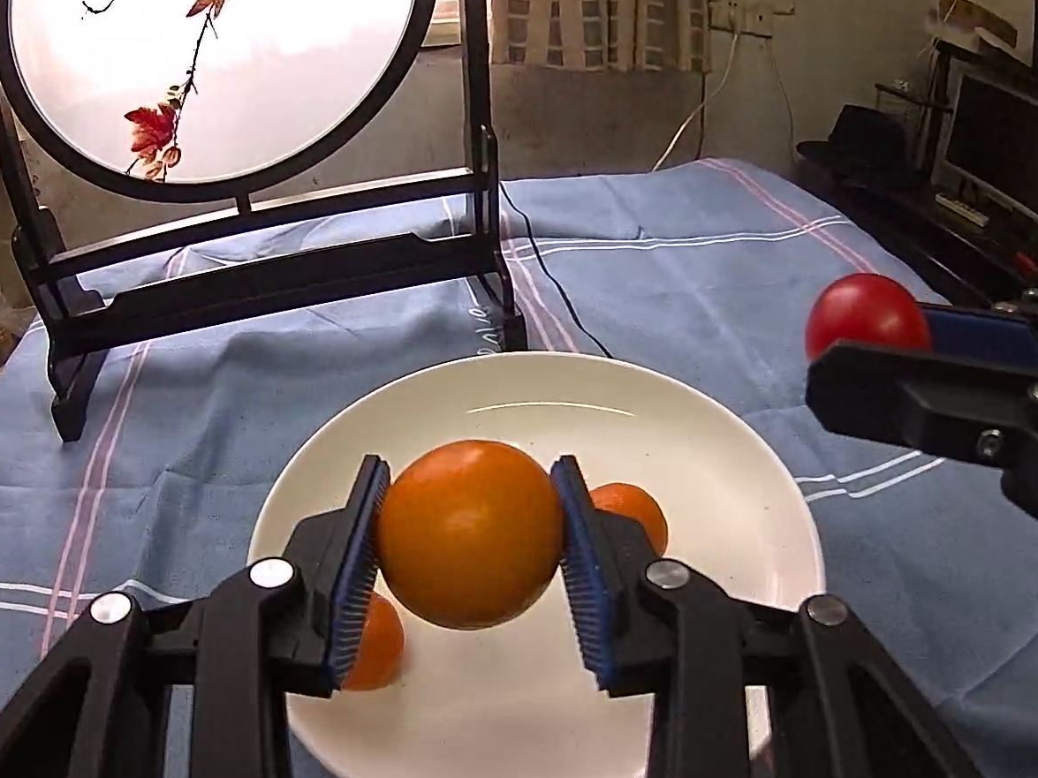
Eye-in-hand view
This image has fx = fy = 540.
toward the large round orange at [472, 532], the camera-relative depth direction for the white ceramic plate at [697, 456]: closer
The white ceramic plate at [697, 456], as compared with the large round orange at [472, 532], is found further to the right in the image.
